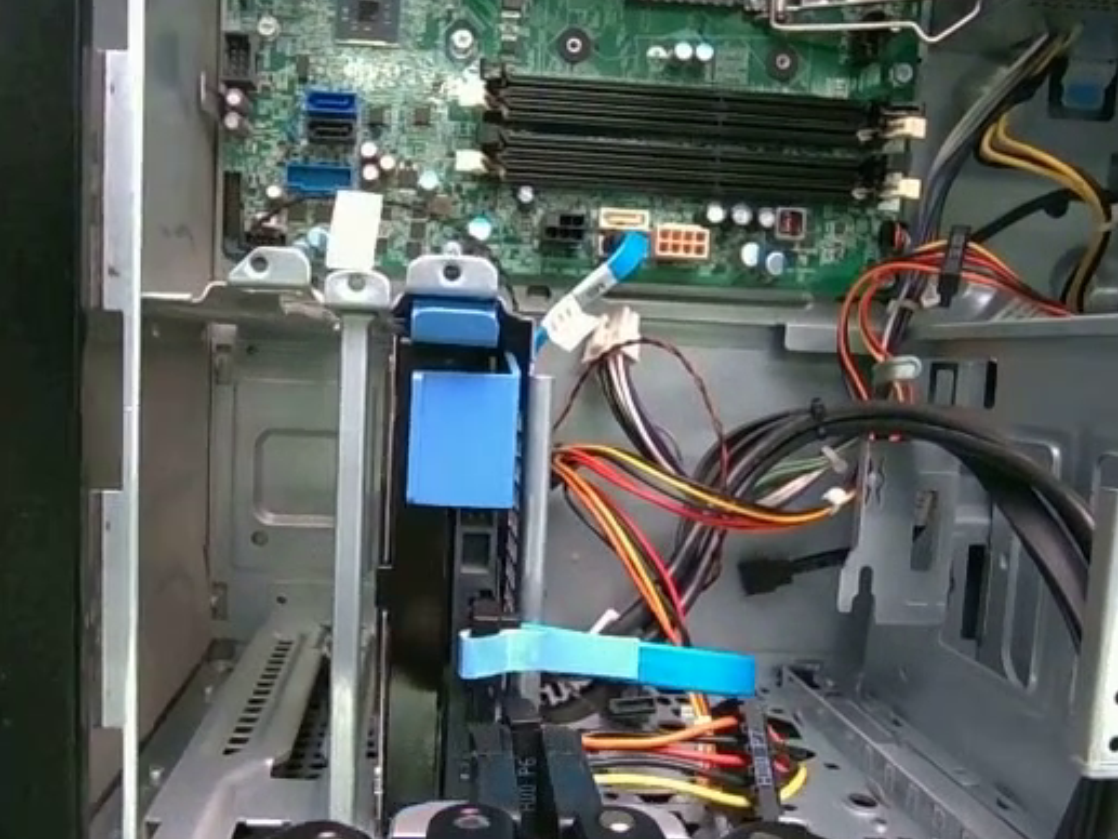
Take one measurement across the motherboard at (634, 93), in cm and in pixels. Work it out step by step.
Real span ≈ 23.9 cm
Endpoints: (221, 80), (909, 103)
Span in pixels = √((909 - 221)² + (103 - 80)²) = 688 px
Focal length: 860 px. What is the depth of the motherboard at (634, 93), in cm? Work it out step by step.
Depth = focal length · real span / span in pixels = 860 · 23.9 / 688 = 29.9 cm
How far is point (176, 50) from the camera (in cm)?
24.4
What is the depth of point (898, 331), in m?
0.29
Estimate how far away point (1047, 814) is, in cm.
22.9
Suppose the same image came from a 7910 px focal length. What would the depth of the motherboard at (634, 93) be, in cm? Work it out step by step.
Depth = focal length · real span / span in pixels = 7910 · 23.9 / 688 = 274.8 cm
